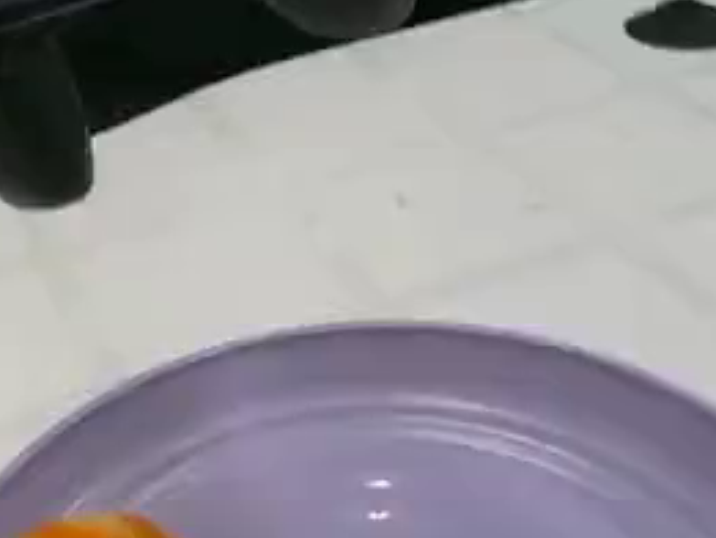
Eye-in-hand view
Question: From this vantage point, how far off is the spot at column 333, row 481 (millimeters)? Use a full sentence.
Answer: The camera sees the spot at column 333, row 481 at a depth of 281mm.

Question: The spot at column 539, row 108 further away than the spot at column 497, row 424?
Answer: yes

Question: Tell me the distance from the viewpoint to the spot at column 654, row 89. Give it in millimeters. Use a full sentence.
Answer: The spot at column 654, row 89 sits 490mm from the camera.

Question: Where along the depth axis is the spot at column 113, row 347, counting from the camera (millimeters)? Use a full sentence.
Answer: The spot at column 113, row 347 is at a depth of 350mm.

